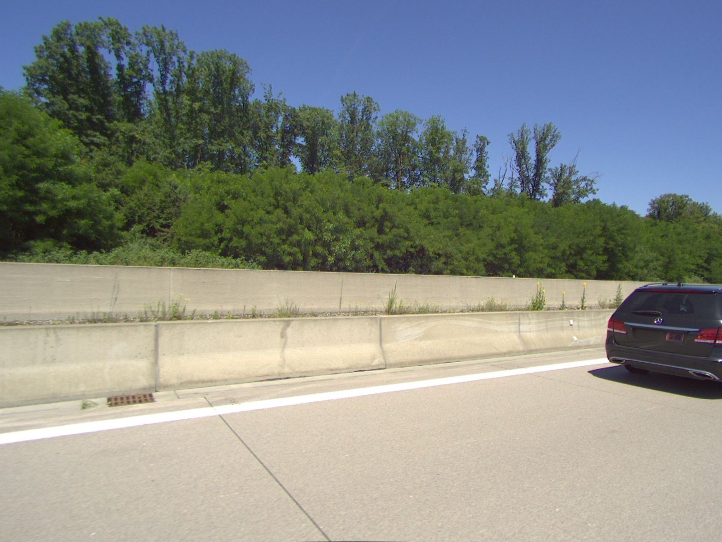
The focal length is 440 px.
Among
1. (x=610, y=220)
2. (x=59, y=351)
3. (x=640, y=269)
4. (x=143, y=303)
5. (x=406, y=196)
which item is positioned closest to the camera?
(x=59, y=351)

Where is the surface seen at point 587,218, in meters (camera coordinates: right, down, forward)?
(24.56, -5.42, 48.55)

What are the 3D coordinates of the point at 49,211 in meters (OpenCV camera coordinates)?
(-18.22, -3.32, 25.78)

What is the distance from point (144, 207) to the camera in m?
35.3

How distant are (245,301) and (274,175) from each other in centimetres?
2656

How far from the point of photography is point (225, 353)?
619cm

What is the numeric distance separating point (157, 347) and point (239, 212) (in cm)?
2709

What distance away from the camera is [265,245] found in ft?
107

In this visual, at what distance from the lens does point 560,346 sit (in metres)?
5.34

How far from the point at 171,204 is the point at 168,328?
3273 centimetres

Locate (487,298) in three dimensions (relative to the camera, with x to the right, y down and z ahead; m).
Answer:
(3.39, 0.71, 11.97)

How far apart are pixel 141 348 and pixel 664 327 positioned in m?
6.11

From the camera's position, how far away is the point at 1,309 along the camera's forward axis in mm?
6712

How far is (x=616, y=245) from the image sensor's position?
5045cm

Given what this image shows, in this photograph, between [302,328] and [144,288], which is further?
[144,288]

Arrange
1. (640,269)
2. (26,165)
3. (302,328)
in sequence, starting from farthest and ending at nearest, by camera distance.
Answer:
1. (640,269)
2. (26,165)
3. (302,328)

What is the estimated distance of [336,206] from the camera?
34.5 meters

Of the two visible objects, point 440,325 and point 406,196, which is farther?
point 406,196

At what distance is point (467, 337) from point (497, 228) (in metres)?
34.8

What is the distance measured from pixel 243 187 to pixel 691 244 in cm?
7124

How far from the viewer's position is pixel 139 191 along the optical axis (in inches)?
1417

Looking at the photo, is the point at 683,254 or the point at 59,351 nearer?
the point at 59,351

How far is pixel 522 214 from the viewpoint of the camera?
44.1 m
